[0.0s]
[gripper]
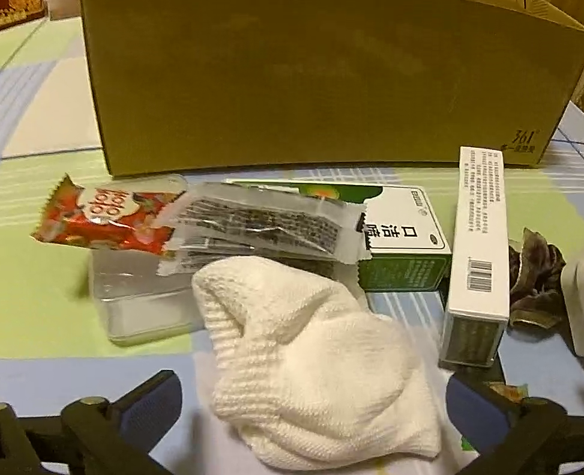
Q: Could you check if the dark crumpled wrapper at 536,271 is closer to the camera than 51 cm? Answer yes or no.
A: Yes
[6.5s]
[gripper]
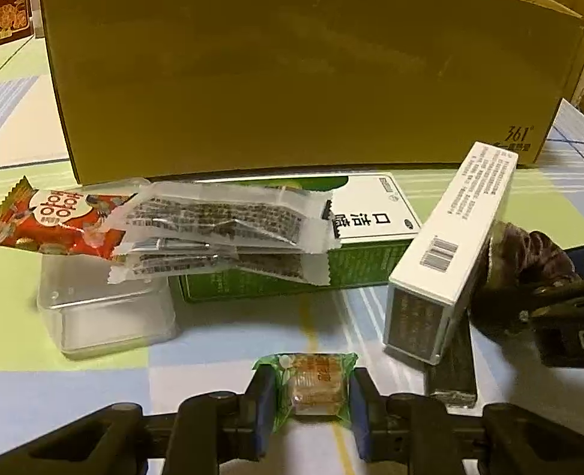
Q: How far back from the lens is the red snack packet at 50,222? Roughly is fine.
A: Approximately 16 cm.
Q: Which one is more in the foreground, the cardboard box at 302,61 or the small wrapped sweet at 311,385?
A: The small wrapped sweet is nearer the lens.
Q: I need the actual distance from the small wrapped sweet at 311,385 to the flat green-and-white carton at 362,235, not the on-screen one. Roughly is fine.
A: Best guess: 7 cm.
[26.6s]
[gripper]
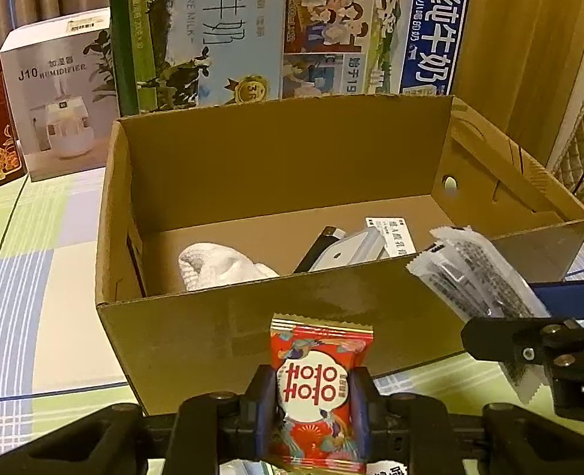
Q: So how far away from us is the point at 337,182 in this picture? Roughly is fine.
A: That's 46 cm.
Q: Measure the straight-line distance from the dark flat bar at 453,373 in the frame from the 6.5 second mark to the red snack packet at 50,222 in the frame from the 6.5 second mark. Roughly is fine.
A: approx 17 cm
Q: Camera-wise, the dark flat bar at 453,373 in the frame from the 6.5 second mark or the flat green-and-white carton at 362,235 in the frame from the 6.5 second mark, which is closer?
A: The dark flat bar is nearer.
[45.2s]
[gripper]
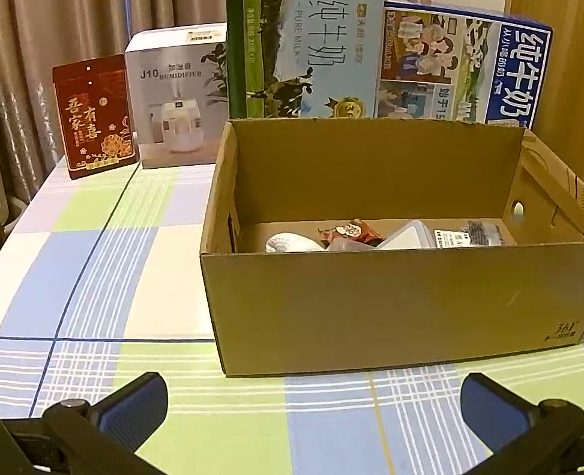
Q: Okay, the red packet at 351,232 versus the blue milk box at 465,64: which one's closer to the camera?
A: The red packet is closer to the camera.
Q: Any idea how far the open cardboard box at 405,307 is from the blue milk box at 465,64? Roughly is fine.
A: Around 46 cm.
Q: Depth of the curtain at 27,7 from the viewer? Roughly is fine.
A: 117 cm.
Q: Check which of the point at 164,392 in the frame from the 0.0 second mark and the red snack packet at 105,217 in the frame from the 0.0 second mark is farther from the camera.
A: the red snack packet at 105,217 in the frame from the 0.0 second mark
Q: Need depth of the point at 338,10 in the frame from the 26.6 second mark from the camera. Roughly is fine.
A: Around 54 cm.
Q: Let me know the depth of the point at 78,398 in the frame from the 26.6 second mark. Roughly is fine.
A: Looks like 29 cm.
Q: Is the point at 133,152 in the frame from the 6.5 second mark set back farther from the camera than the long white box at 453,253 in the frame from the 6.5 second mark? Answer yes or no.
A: Yes
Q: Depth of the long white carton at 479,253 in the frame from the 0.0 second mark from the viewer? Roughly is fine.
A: 19 cm, roughly.
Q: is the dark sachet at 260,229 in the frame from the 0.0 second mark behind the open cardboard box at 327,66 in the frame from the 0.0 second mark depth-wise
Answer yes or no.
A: No
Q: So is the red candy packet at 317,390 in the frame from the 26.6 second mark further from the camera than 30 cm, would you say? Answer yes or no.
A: No
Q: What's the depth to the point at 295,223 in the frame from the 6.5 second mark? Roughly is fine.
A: Looks like 16 cm.
